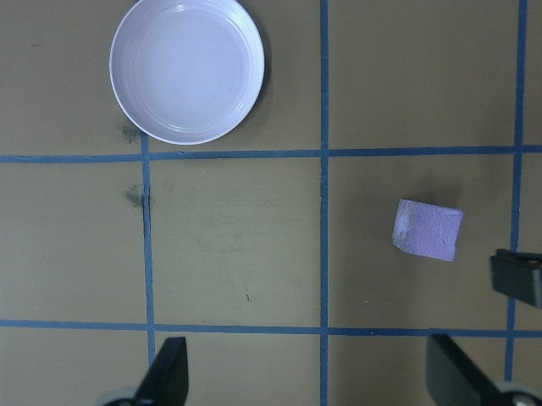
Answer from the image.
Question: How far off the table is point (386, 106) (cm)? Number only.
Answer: 0.0

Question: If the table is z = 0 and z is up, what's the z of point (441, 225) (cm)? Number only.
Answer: 6.3

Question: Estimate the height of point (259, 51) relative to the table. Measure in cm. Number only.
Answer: 1.9

